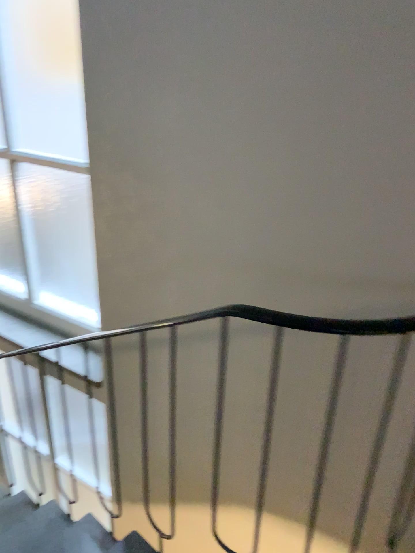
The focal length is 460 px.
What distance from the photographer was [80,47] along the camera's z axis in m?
1.63

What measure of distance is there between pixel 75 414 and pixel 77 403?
7 centimetres

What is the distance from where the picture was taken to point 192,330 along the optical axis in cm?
174

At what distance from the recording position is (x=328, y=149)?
1.24 m

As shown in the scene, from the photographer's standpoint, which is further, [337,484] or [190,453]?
[190,453]

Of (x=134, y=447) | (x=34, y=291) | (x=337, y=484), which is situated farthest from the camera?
(x=34, y=291)

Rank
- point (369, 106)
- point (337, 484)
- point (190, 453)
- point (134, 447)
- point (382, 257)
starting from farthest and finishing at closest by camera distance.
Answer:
point (134, 447)
point (190, 453)
point (337, 484)
point (382, 257)
point (369, 106)

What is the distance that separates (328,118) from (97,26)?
88cm

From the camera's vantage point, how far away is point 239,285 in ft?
5.11

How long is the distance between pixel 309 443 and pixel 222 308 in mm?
670

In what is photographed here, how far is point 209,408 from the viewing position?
6.16 ft

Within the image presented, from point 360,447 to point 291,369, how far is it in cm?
33

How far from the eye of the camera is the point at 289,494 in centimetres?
175

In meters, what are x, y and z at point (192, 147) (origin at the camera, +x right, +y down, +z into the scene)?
(-0.05, -0.40, 1.49)

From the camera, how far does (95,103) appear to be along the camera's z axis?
1.67 m

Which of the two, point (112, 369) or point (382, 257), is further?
point (112, 369)

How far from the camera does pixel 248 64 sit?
50.8 inches

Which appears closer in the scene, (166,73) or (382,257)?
(382,257)

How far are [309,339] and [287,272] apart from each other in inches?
9.1

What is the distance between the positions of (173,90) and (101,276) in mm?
836

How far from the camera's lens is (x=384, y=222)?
4.01ft

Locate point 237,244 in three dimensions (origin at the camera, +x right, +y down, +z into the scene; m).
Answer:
(0.10, -0.09, 1.51)

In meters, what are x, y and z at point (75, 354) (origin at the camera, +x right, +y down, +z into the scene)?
(-0.71, 0.45, 2.48)
